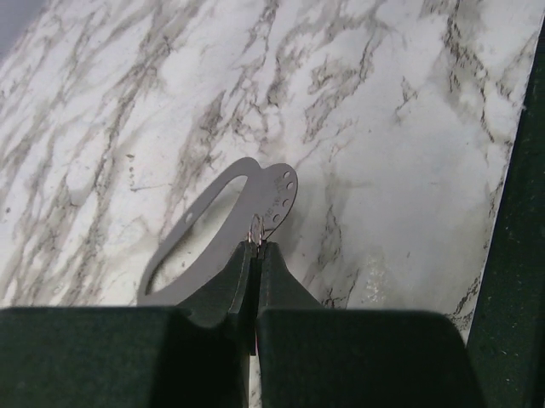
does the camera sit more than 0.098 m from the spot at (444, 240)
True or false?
True
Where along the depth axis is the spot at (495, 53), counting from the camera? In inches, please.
About 8 in from the camera.
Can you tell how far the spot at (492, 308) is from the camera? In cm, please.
I'd say 15 cm.
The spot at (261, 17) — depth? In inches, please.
Maybe 12 in.
